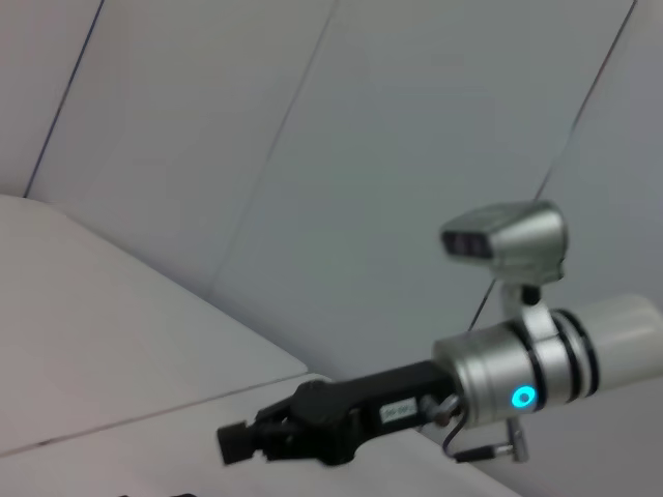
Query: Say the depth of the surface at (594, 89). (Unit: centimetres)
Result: ~73.8 centimetres
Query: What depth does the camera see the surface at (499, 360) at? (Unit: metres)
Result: ~0.424 metres
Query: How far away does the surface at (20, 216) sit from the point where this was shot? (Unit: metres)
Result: ~0.908 metres
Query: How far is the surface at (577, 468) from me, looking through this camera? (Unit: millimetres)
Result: ~725 millimetres
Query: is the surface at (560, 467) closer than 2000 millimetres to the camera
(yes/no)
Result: Yes
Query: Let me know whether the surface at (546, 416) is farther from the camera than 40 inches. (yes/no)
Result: No
